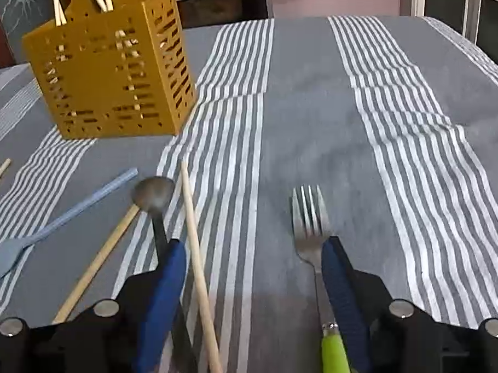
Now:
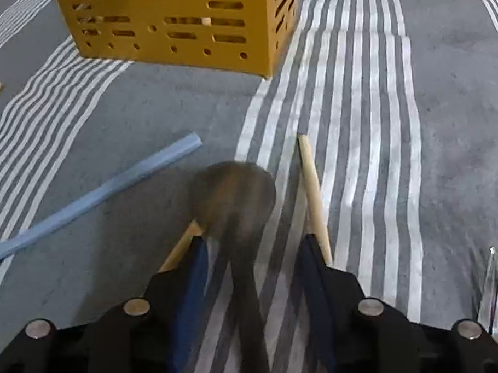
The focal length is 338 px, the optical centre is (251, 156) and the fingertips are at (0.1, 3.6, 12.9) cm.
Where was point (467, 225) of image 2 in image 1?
[288, 185]
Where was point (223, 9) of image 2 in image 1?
[143, 98]
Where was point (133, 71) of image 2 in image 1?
[98, 143]
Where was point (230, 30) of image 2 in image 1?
[149, 110]
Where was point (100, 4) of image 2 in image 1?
[73, 103]
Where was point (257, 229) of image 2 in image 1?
[165, 204]
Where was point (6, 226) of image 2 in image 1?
[30, 229]
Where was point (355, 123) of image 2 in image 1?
[222, 149]
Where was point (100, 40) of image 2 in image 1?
[75, 127]
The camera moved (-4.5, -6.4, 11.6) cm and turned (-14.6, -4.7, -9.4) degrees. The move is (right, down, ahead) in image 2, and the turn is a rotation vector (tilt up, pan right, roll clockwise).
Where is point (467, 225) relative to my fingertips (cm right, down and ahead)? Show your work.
Same point in image 1: (288, 185)
Lens distortion: too large to triangulate
Depth: about 12.0 cm
Right of the camera: about 9.2 cm
Down from the camera: about 2.9 cm
From the fingertips = (right, down, depth) - fingertips = (9.2, 2.9, 12.0) - (0.1, 3.6, 12.9) = (9.1, -0.7, -0.9) cm
Between the fingers? no
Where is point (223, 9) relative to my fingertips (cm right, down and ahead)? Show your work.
Same point in image 1: (143, 98)
Lens distortion: too large to triangulate
Depth: about 16.1 cm
Right of the camera: about -1.4 cm
Down from the camera: about -7.6 cm
From the fingertips = (right, down, depth) - fingertips = (-1.4, -7.6, 16.1) - (0.1, 3.6, 12.9) = (-1.5, -11.2, 3.2) cm
Between the fingers? no
